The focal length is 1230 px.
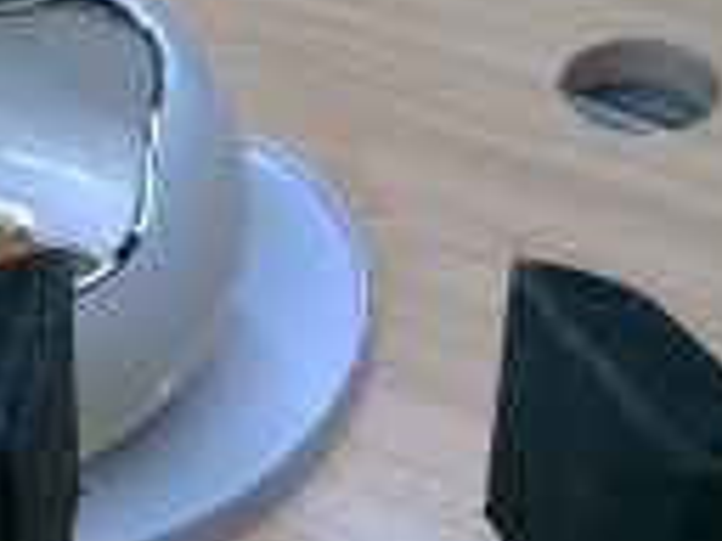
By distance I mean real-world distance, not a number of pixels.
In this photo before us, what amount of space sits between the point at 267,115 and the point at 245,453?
150mm

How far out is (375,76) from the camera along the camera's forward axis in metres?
0.424

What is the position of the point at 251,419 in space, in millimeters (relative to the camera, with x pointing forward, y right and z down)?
(305, -28, 37)

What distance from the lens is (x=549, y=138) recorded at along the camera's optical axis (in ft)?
1.309

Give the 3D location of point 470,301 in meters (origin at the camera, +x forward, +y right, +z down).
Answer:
(0.351, 0.029, 0.009)

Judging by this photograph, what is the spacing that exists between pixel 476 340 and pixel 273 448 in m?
0.071

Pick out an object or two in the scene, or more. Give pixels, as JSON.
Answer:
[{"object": "white bowl", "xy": [126, 205]}]

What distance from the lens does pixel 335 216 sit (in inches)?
14.05

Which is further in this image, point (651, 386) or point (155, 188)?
point (155, 188)

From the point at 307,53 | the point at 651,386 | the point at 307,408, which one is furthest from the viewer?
the point at 307,53

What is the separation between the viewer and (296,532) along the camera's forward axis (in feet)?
0.981

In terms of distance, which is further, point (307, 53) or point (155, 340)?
point (307, 53)

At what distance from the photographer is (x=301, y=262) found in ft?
1.129

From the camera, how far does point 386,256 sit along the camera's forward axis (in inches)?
14.34

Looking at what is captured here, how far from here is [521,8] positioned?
0.448 m

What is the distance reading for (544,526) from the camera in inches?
3.86

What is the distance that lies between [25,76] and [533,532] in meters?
0.255
